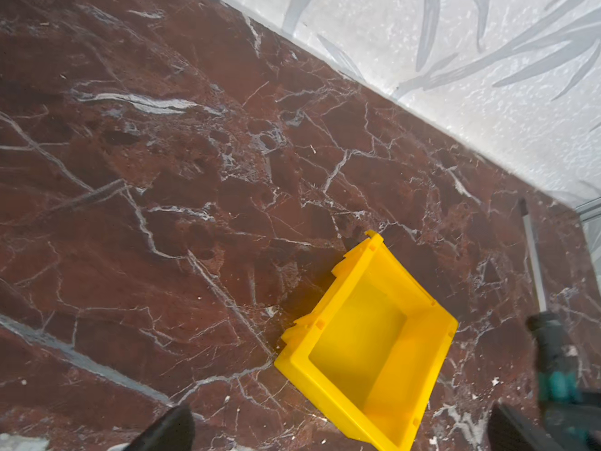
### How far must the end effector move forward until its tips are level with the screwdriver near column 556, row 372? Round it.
Roughly 3 in.

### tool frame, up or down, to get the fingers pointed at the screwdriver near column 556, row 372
Down.

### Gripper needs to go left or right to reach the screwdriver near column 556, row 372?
Right.

